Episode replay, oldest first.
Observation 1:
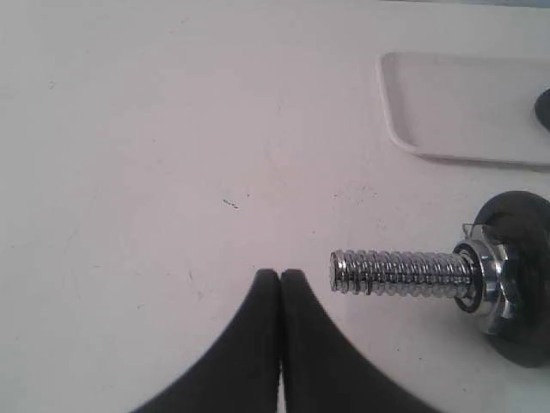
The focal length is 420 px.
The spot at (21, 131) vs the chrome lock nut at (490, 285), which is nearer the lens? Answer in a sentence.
Between the spot at (21, 131) and the chrome lock nut at (490, 285), the one that comes first in depth is the chrome lock nut at (490, 285).

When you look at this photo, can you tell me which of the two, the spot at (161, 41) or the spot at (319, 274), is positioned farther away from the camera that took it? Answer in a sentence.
As for the spot at (161, 41) and the spot at (319, 274), the farther away is the spot at (161, 41).

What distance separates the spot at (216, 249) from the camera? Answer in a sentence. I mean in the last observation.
The estimated depth of the spot at (216, 249) from the camera is 11.0 in.

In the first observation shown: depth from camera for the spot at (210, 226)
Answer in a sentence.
The distance from the camera to the spot at (210, 226) is 11.6 in.

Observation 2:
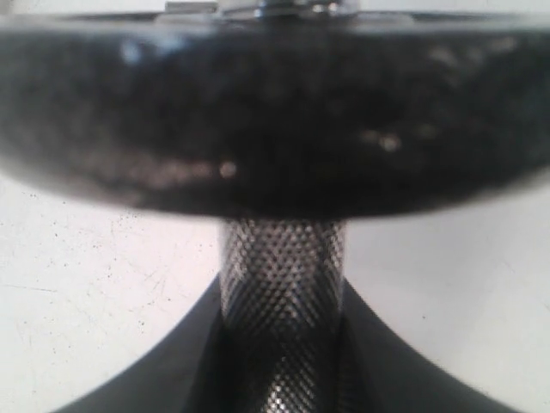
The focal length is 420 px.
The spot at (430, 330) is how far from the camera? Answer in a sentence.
The image puts the spot at (430, 330) at a depth of 6.2 in.

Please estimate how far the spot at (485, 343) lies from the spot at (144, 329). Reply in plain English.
Straight-line distance, the spot at (485, 343) to the spot at (144, 329): 5.1 in.

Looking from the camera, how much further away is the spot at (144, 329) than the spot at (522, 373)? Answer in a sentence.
From the camera, the spot at (144, 329) is more distant than the spot at (522, 373) by 1.0 in.

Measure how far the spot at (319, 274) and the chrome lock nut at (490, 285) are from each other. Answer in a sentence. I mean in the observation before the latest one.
The spot at (319, 274) and the chrome lock nut at (490, 285) sit about 3.9 in from each other.

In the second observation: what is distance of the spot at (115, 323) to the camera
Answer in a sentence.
The distance from the camera to the spot at (115, 323) is 7.0 in.

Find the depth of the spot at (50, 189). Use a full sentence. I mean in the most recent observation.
The camera's distance to the spot at (50, 189) comes out to 7.2 in.

